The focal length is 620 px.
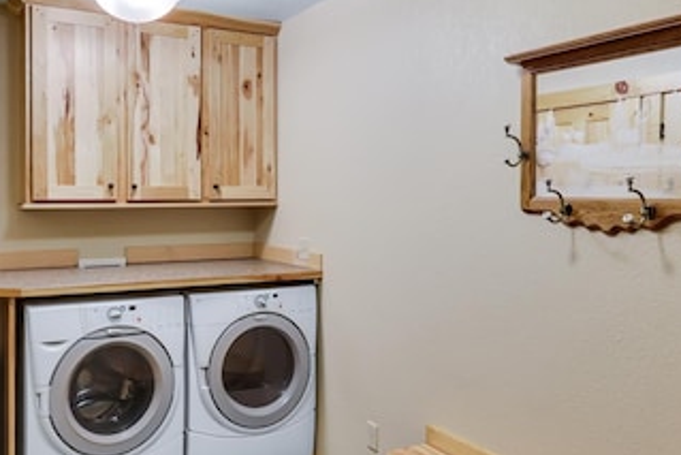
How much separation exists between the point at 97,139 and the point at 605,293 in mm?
2248

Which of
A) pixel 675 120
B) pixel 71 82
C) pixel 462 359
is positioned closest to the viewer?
pixel 675 120

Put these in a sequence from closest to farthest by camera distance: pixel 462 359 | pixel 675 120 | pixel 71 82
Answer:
pixel 675 120 < pixel 462 359 < pixel 71 82

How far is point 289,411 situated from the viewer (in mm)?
3015

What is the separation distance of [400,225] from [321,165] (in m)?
0.66

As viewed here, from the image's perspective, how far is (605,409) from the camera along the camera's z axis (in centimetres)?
186

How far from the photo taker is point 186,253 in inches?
136

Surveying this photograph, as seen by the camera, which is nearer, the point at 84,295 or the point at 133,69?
the point at 84,295

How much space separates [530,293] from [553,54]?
29.0 inches

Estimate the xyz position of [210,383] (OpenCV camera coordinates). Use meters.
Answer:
(-0.61, 0.71, 2.79)

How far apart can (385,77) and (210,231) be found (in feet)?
4.87

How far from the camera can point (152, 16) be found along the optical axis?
7.45 ft

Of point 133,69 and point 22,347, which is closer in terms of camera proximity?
point 22,347

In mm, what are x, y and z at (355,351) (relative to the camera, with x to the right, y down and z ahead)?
(50, 554, 2848)

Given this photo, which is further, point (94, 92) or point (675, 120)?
point (94, 92)

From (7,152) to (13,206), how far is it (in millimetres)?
271

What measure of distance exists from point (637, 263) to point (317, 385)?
1767 millimetres

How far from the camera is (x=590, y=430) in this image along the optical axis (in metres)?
1.90

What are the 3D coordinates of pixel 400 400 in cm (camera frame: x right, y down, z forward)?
(22, 70, 259)

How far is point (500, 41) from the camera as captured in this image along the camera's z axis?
2110mm

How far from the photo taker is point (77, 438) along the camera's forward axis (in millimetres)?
2448

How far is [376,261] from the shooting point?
8.83 feet

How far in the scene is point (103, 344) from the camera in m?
2.50
